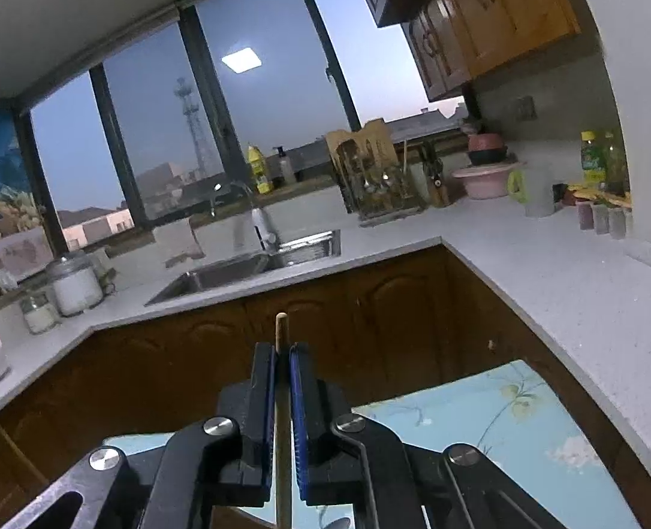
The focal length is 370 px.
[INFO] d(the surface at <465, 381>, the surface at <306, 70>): 170 cm
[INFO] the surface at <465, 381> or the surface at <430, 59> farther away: The surface at <430, 59>
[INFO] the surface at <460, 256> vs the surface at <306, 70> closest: The surface at <460, 256>
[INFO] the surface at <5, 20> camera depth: 91 cm
